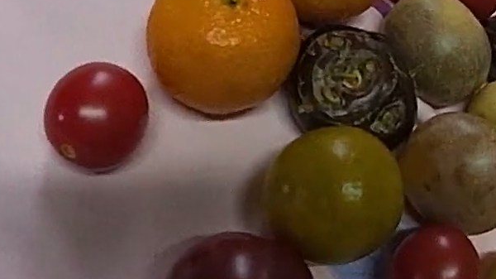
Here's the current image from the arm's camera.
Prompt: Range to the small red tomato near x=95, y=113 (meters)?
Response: Roughly 0.136 meters.

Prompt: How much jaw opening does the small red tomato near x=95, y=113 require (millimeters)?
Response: That'd be about 29 millimeters.

